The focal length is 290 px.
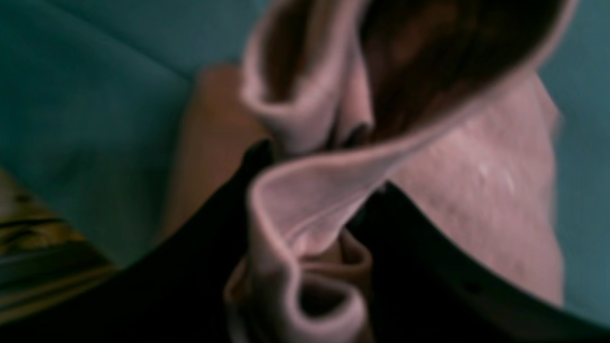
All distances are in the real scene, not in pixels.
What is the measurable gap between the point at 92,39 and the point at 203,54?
10.8 cm

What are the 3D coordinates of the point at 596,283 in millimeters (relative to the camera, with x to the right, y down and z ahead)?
(156, 60, 151)

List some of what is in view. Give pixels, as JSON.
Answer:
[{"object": "T-shirt", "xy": [476, 172]}]

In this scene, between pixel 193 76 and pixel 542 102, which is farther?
pixel 193 76

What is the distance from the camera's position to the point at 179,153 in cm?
22.5

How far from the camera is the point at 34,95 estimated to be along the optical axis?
0.266 metres

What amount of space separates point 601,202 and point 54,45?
0.411m

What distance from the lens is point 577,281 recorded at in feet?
0.501

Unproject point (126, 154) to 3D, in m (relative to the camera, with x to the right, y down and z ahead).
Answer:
(-0.143, -0.013, 0.238)

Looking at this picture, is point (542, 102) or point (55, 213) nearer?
point (542, 102)

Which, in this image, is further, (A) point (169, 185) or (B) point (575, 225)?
(A) point (169, 185)

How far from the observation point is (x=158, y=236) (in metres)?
0.229

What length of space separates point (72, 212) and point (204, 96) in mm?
158

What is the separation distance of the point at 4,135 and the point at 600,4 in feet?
1.514

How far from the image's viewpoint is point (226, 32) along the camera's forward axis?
0.214 metres

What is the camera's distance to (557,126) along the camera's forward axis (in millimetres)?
154

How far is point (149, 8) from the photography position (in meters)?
0.233

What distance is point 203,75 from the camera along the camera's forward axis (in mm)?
220
